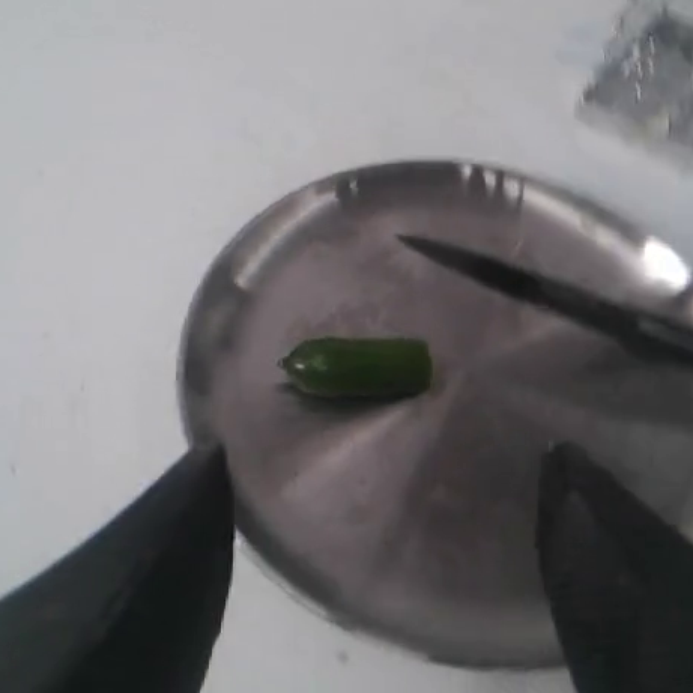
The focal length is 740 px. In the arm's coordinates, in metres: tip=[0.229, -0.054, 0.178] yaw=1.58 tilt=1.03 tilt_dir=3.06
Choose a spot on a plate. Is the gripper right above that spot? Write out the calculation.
Plate: at (352, 559)
Spot straight below the gripper: below the image
Offset right in the image ~ 0.012 m
Offset up in the image ~ 0.046 m
Image right, in the arm's axes = (cos(yaw), sin(yaw)) = (cos(1.58), sin(1.58)) = (-0.009, 1.000)
Image up, in the arm's axes = (-sin(yaw), cos(yaw)) = (-1.000, -0.009)
Move = offset right * image right + offset up * image up = 0.012 * (-0.009, 1.000) + 0.046 * (-1.000, -0.009) = (-0.046, 0.012) m
New position = tip + move = (0.229, -0.054) + (-0.046, 0.012) = (0.183, -0.042) m
Distance to move = sqrt((-0.046)**2 + 0.012**2) = 0.048 m
Lined up (within 0.02 m)? 0.048 >= 0.02, so no
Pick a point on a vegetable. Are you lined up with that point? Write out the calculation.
Vegetable: at (358, 369)
Spot straight below the gripper: below the image
Offset right in the image ~ 0.011 m
Offset up in the image ~ 0.116 m
Image right, in the arm's axes = (cos(yaw), sin(yaw)) = (cos(1.58), sin(1.58)) = (-0.009, 1.000)
Image up, in the arm's axes = (-sin(yaw), cos(yaw)) = (-1.000, -0.009)
Move = offset right * image right + offset up * image up = 0.011 * (-0.009, 1.000) + 0.116 * (-1.000, -0.009) = (-0.116, 0.010) m
New position = tip + move = (0.229, -0.054) + (-0.116, 0.010) = (0.113, -0.044) m
Distance to move = sqrt((-0.116)**2 + 0.010**2) = 0.116 m
Lined up (within 0.02 m)? 0.116 >= 0.02, so no
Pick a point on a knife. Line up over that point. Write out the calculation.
Knife: at (576, 310)
Spot straight below the gripper: below the image
Offset right in the image ~ 0.118 m
Offset up in the image ~ 0.167 m
Image right, in the arm's axes = (cos(yaw), sin(yaw)) = (cos(1.58), sin(1.58)) = (-0.009, 1.000)
Image up, in the arm's axes = (-sin(yaw), cos(yaw)) = (-1.000, -0.009)
Move = offset right * image right + offset up * image up = 0.118 * (-0.009, 1.000) + 0.167 * (-1.000, -0.009) = (-0.168, 0.116) m
New position = tip + move = (0.229, -0.054) + (-0.168, 0.116) = (0.061, 0.062) m
Distance to move = sqrt((-0.168)**2 + 0.116**2) = 0.204 m
Lined up already (within 0.02 m)? 0.204 >= 0.02, so no
